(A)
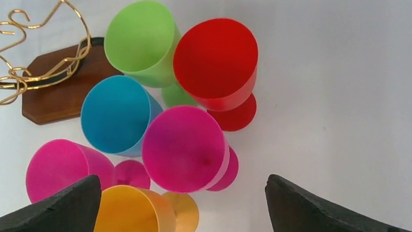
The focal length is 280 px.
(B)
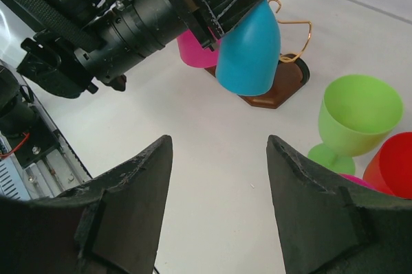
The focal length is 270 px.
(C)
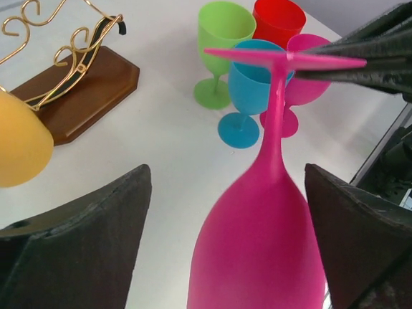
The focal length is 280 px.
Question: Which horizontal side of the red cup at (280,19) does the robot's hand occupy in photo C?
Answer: left

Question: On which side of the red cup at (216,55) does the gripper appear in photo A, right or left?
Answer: left

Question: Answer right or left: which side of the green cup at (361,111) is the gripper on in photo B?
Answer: left

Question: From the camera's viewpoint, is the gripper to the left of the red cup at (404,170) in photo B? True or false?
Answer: True

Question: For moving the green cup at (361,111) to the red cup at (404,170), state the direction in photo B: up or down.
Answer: down

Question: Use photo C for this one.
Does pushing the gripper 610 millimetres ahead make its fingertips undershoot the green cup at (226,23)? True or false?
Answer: False

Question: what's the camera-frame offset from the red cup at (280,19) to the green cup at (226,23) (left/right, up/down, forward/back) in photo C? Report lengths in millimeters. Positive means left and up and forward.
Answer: 89, -21, -29

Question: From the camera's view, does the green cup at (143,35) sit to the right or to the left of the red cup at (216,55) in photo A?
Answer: left

